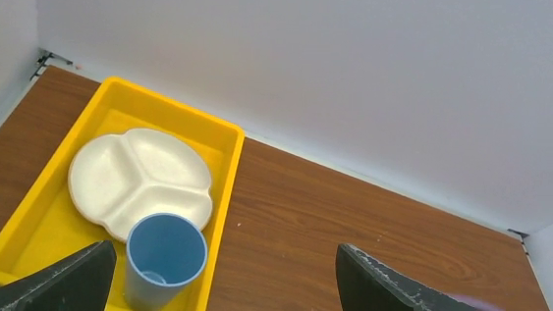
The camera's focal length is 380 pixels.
**How much more must the gripper move forward for its fingers to be level with the yellow tray located at column 45, row 230? A rough figure will do.**
The approach depth from the fingertips to the yellow tray located at column 45, row 230 is about 21 cm.

**How far does the yellow tray located at column 45, row 230 sit to either side of the jaws? A rough figure will do.**
Lining my fingers up with the yellow tray located at column 45, row 230 takes a sideways move of 25 cm to the left.

